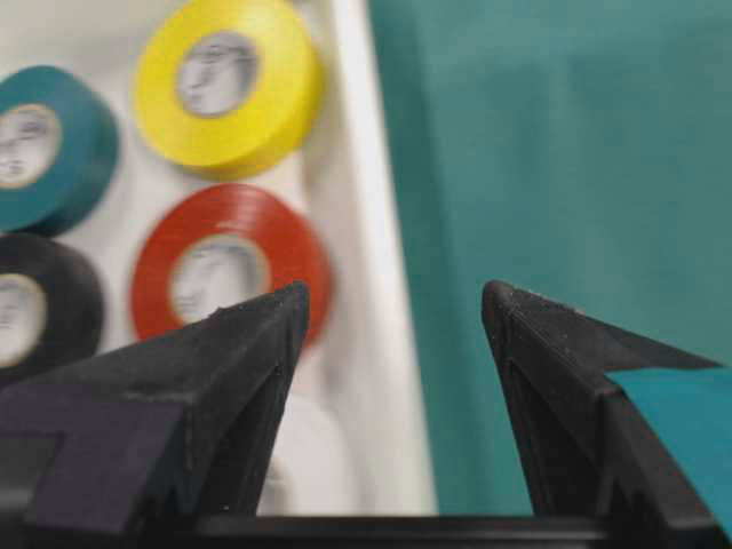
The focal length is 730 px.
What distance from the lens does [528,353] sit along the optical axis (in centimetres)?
12.9

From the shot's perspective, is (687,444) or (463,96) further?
(463,96)

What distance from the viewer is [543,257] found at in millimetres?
247

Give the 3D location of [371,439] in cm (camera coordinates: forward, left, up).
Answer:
(24.8, -0.6, -5.8)

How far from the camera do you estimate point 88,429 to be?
0.090 meters

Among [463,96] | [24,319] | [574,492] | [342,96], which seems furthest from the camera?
[24,319]

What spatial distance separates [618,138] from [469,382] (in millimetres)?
97

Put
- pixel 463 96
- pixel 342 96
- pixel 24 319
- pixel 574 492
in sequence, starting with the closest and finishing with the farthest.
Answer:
1. pixel 574 492
2. pixel 342 96
3. pixel 463 96
4. pixel 24 319

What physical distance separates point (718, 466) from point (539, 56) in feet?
0.670

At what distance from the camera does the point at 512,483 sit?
0.234m

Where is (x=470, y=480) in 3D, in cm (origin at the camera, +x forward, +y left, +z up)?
(23.8, -3.8, -6.9)

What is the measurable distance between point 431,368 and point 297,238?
6.4cm

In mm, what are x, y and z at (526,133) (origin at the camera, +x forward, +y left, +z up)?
(258, -61, 48)

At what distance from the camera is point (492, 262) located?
25.2 centimetres

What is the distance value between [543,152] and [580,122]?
16 millimetres

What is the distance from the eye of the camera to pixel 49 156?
29.0cm

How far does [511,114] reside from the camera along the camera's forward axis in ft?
0.857

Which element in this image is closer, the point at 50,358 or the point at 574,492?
the point at 574,492

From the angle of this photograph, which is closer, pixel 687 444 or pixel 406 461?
pixel 687 444

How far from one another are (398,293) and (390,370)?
0.076 feet

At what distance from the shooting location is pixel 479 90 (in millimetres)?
267

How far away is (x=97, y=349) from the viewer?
11.9cm
